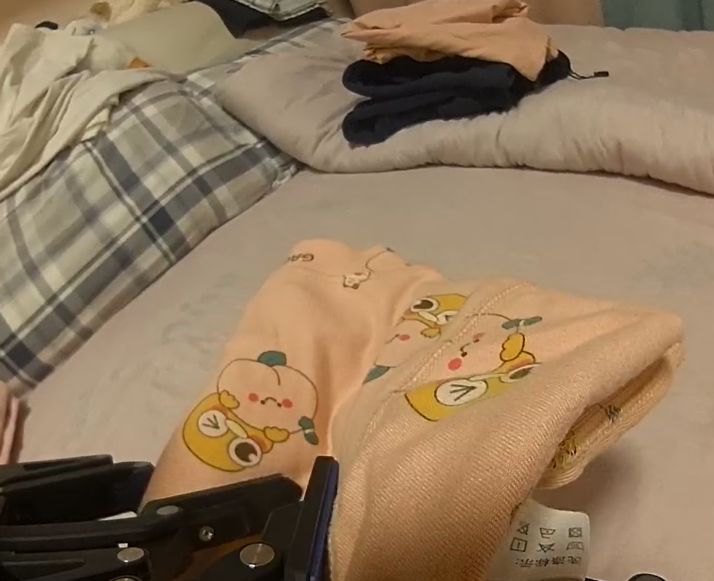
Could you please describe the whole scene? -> A peach-coloured garment with cartoon prints lies on a bed, with black gripper parts in front of it. Behind it are a plaid pillow or cushion, a thick pale quilt and some folded clothes. More fabric is piled in the upper left.
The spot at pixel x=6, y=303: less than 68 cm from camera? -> Yes
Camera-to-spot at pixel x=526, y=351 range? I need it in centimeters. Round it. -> 11 cm
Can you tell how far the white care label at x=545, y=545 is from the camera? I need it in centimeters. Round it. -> 7 cm
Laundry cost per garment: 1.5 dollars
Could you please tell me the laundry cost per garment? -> 1.5 dollars
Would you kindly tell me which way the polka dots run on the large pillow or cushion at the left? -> It doesn't have polka dots; it has a plaid pattern.
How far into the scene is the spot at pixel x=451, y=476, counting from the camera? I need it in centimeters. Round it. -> 7 cm
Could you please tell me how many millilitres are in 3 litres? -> 3000 millilitres
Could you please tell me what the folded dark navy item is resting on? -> It is resting on the thick pale quilt at the back of the bed.
